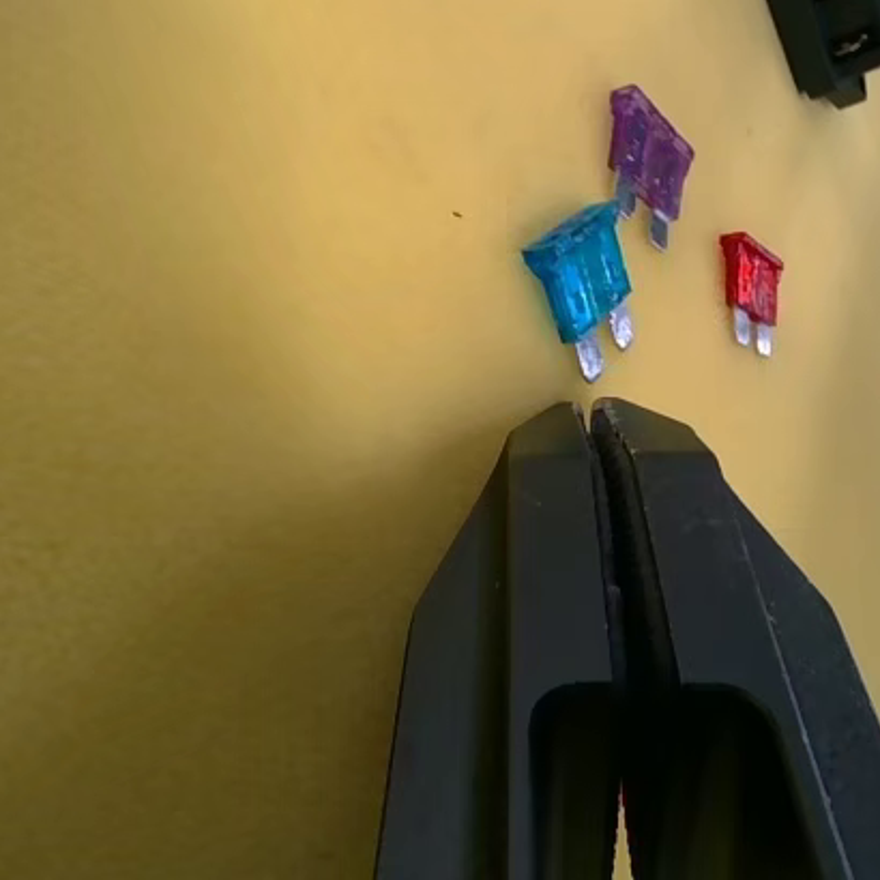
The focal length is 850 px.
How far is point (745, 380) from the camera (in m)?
0.15
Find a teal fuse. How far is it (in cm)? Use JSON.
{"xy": [576, 258], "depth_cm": 10.7}
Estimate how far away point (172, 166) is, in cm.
7.0
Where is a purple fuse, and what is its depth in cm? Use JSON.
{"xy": [651, 159], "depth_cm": 13.0}
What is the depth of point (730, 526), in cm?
6.8
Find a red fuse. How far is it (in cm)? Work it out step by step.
Location: (752, 267)
Opposite edges: (749, 237), (762, 354)
Apparent size = √((762 - 749)² + (354 - 237)²) = 118 px
Real size ≈ 2.2 cm
Distance from the camera = focal length · real size / apparent size = 850 · 2.2 / 118 = 15.8 cm
